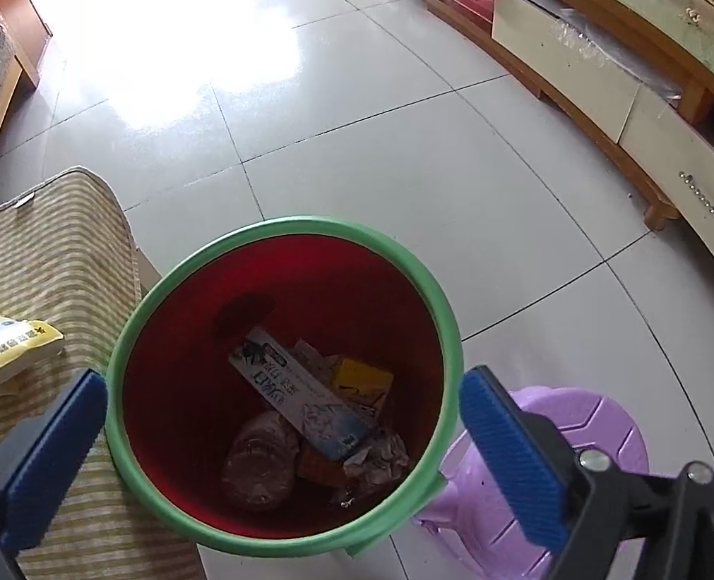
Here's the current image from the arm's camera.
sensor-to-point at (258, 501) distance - 32.5 centimetres
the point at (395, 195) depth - 90.5 centimetres
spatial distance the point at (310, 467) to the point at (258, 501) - 7.1 centimetres
